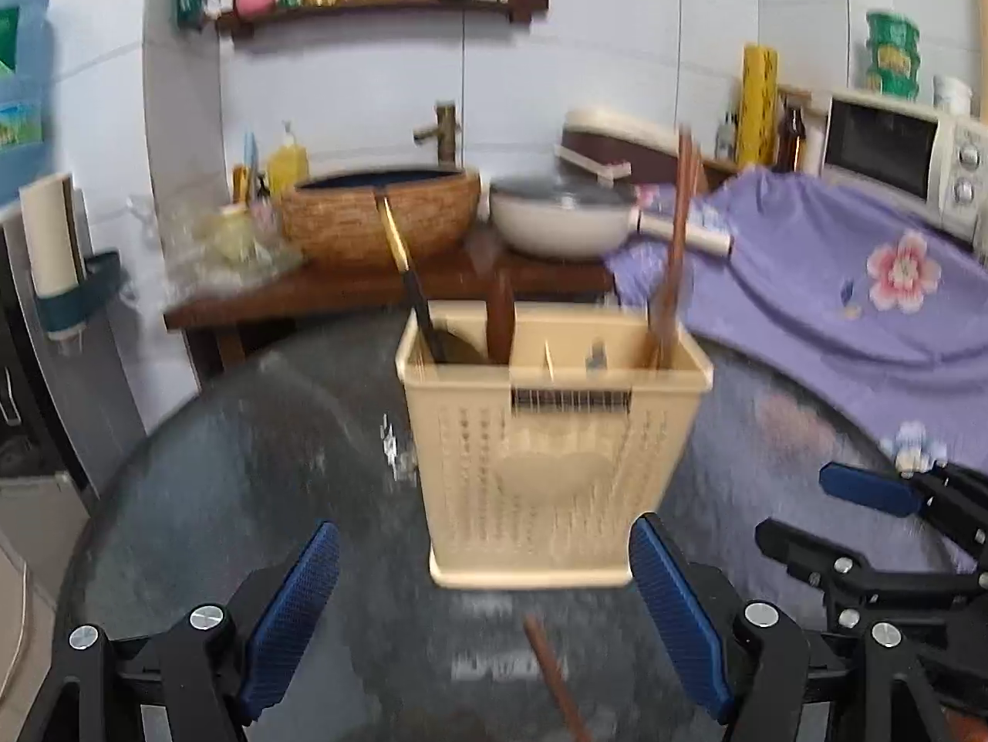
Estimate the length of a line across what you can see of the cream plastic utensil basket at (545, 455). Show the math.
True span: about 13.0 cm
Edge pixels: (416, 448), (684, 443)
Span in pixels = sqrt((684 - 416)^2 + (448 - 443)^2) = 268 px
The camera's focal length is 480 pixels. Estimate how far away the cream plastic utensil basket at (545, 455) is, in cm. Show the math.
Distance from the camera = focal length * true span / span in pixels = 480 * 13.0 / 268 = 23.3 cm
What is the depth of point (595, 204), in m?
0.74
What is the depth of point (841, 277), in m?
0.71
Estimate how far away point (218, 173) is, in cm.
89.2
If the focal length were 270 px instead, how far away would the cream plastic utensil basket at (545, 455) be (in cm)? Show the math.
Distance from the camera = focal length * true span / span in pixels = 270 * 13.0 / 268 = 13.1 cm
